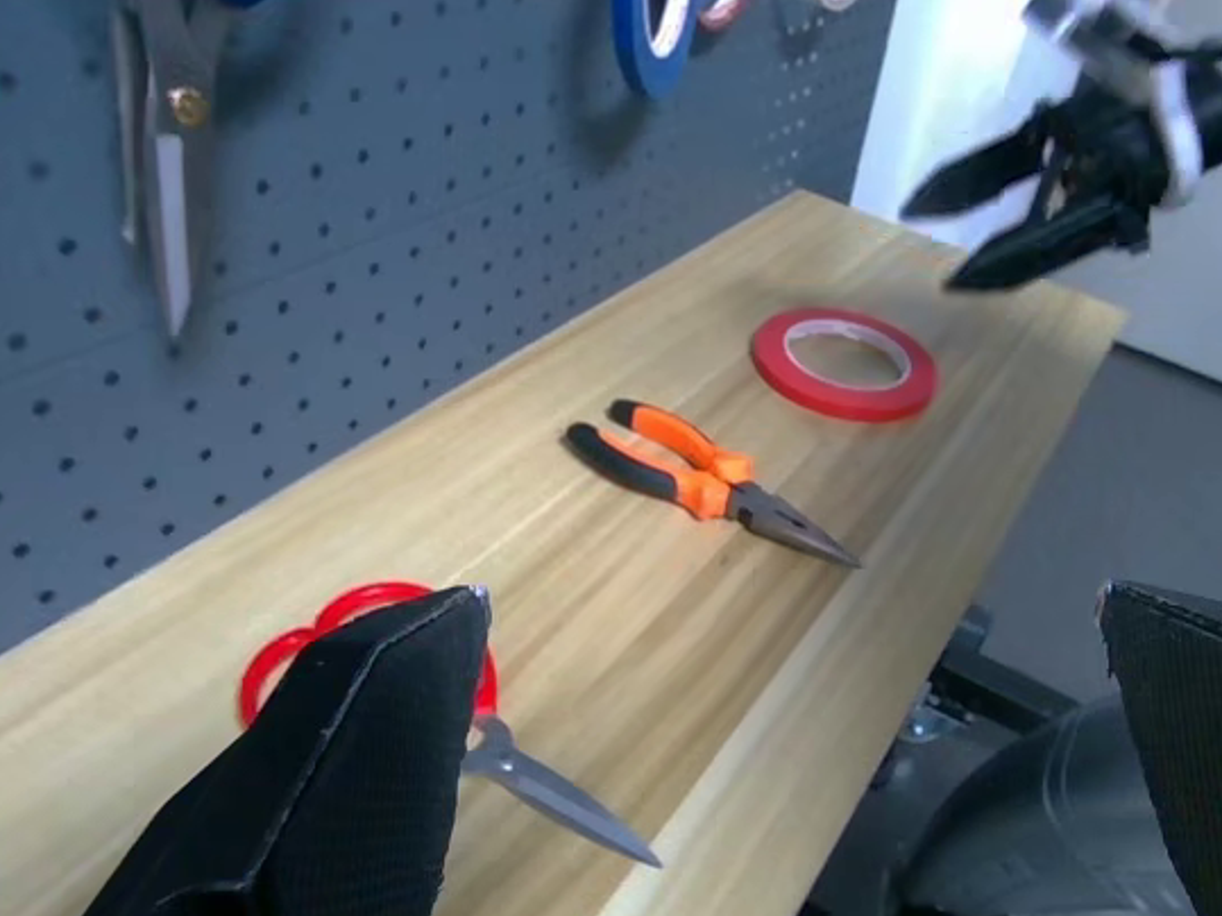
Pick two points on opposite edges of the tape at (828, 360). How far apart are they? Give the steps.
Physical size ≈ 11.1 cm
Edge pixels: (754, 346), (934, 382)
Size in the image = √((934 - 754)² + (382 - 346)²) = 184 px
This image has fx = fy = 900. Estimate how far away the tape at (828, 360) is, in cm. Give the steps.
Depth = focal length · physical size / size in the image = 900 · 11.1 / 184 = 54.3 cm
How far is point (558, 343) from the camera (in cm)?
52.8
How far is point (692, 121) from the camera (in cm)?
56.5
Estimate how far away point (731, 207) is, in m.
0.67
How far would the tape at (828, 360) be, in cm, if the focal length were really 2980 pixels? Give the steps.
Depth = focal length · physical size / size in the image = 2980 · 11.1 / 184 = 179.8 cm
